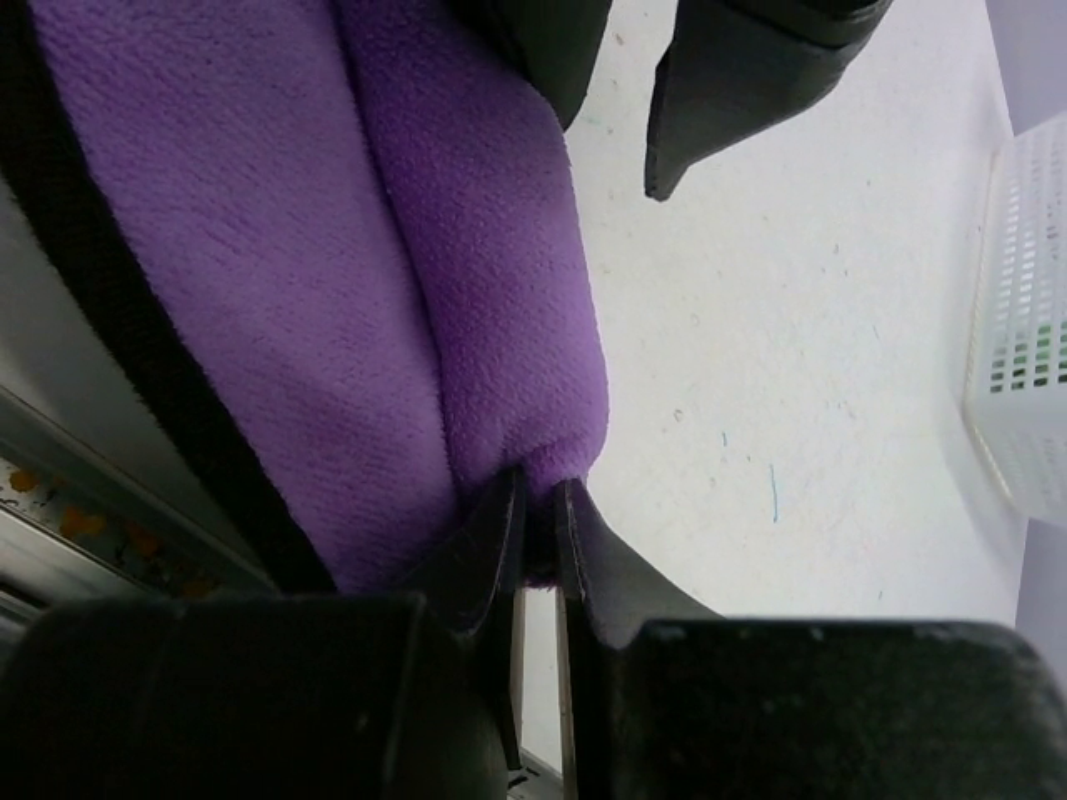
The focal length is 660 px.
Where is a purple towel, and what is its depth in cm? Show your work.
Location: (335, 187)
Edge pixels: (167, 314), (546, 107)
Size in the image = sqrt((546 - 167)^2 + (314 - 107)^2) = 432 px
True size ≈ 7.5 cm
Distance from the camera = focal length * true size / size in the image = 660 * 7.5 / 432 = 11.5 cm
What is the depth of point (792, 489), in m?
0.284
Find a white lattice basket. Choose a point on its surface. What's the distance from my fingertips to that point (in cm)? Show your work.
Where the fingertips would meet: pixel (540, 489), depth ≈ 14.9 cm
White lattice basket: pixel (1017, 382), depth ≈ 44.9 cm
Forward = object depth - fingertip depth = 44.9 - 14.9 = 30.0 cm
Right of the fingertips ≈ 32.8 cm
Down from the fingertips ≈ -3.7 cm
Total distance = sqrt(forward^2 + right^2 + down^2) = sqrt(30.0^2 + 32.8^2 + (-3.7)^2) = 44.6 cm
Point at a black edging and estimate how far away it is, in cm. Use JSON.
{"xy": [42, 159], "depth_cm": 8.8}
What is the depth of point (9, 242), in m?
0.102
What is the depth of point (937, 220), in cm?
44.4
